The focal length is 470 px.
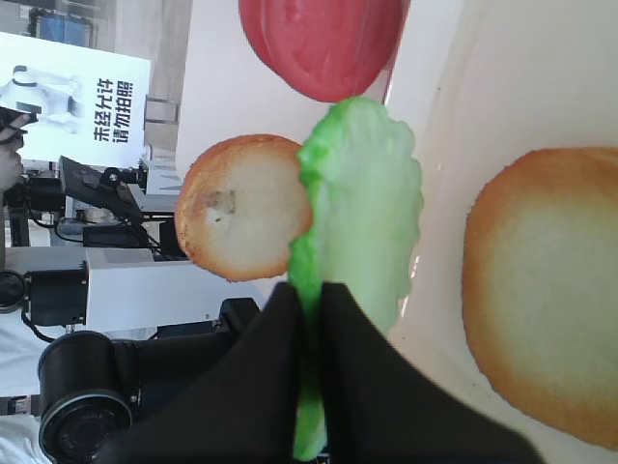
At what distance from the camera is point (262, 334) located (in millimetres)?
90

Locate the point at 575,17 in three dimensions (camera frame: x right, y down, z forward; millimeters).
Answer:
(93, -71, 169)

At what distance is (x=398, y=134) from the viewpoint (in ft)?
0.492

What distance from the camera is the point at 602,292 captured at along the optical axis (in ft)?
0.484

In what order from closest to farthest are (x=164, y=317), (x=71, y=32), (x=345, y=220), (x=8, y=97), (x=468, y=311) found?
(x=345, y=220) < (x=468, y=311) < (x=164, y=317) < (x=8, y=97) < (x=71, y=32)

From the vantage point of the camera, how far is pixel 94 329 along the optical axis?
84.6 cm

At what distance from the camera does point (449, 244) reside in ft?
0.720

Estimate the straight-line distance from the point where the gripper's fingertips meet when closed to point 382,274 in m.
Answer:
0.039

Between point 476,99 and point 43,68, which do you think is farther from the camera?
point 43,68

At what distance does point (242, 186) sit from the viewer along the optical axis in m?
0.271

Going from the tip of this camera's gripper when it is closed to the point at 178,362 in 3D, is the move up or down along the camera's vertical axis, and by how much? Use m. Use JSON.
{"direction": "down", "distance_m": 0.096}

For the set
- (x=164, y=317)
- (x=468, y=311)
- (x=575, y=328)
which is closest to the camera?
(x=575, y=328)

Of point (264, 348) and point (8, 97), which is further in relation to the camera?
point (8, 97)

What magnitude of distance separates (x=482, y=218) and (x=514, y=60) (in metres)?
0.065

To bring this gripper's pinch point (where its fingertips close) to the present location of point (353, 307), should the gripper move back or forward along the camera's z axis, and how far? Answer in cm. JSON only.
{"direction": "back", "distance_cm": 2.0}

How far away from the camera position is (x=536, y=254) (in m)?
0.167

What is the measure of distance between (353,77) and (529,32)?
83mm

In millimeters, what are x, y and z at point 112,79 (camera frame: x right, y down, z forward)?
(-957, -658, 2280)

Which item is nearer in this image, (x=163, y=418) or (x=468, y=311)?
(x=163, y=418)

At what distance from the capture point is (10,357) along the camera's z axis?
1.605 metres

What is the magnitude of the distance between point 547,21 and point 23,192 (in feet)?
4.688

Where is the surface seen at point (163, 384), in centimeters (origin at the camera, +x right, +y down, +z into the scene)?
(-11.9, 13.4, 38.1)

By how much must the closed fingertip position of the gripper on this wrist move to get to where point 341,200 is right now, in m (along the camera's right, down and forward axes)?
(0.009, -0.030, 0.008)

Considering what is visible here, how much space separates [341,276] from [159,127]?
2.840 m

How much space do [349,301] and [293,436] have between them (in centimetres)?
3.1

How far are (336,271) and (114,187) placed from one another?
1099mm

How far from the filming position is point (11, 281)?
788 millimetres
